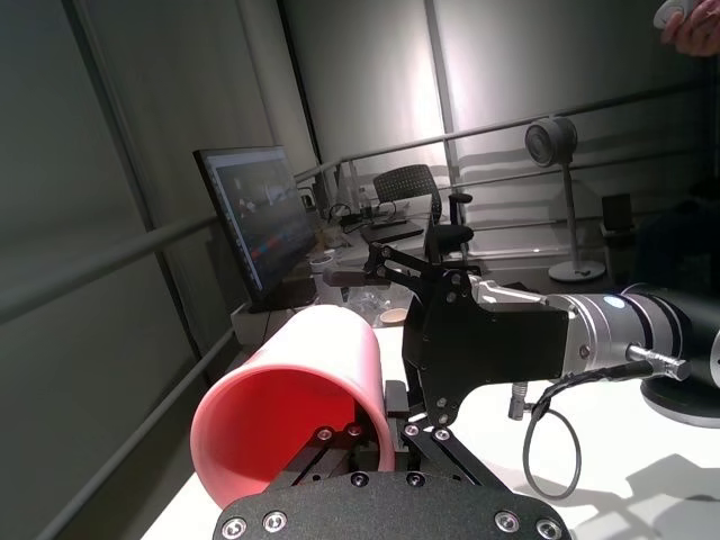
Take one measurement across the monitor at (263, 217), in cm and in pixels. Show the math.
Physical size ≈ 37.7 cm
Endpoints: (237, 148), (286, 275)
Size in the image = √((286 − 237)² + (275 − 148)²) = 136 px
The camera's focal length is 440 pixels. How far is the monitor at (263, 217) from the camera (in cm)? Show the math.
Depth = focal length × physical size ÷ size in the image = 440 × 37.7 ÷ 136 = 122.0 cm
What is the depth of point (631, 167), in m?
2.865
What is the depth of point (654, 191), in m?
2.872
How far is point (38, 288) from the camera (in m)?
0.699
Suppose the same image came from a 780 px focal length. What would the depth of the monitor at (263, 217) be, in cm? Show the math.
Depth = focal length × physical size ÷ size in the image = 780 × 37.7 ÷ 136 = 216.2 cm
